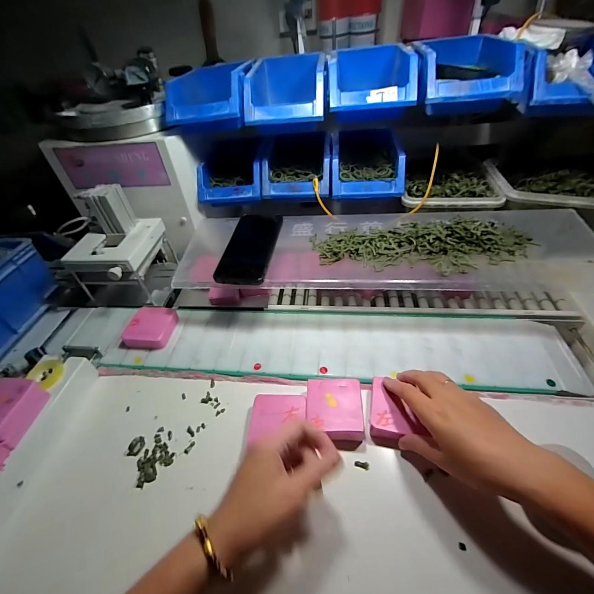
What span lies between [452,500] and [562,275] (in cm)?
42.1

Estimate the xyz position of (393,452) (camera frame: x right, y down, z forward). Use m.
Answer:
(0.109, 0.176, 0.366)

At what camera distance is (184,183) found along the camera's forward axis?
54.2 cm

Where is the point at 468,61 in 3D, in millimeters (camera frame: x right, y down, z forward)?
(289, -401, 511)

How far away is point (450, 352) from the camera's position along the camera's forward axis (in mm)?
447

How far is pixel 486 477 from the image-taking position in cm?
27.5

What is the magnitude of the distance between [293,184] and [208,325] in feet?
0.935

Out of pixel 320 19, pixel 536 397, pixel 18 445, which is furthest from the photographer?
pixel 320 19

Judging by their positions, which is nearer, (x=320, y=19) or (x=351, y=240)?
(x=351, y=240)

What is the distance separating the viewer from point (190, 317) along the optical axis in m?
0.525

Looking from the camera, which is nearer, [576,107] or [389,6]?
[576,107]

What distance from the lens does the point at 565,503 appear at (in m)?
0.243

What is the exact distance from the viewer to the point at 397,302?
1.727 ft

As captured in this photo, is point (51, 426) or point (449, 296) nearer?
point (51, 426)

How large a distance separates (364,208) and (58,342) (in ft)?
2.215

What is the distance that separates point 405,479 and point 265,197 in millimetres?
463

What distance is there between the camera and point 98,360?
0.470 metres

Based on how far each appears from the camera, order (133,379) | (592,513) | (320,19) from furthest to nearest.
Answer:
(320,19)
(133,379)
(592,513)

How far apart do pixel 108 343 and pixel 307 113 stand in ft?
1.572

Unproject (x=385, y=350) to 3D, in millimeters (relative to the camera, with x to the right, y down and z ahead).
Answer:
(126, 75, 452)

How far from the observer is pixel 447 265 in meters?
0.426

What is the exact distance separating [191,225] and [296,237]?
9.08 inches

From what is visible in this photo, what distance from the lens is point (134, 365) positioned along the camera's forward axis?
18.42 inches
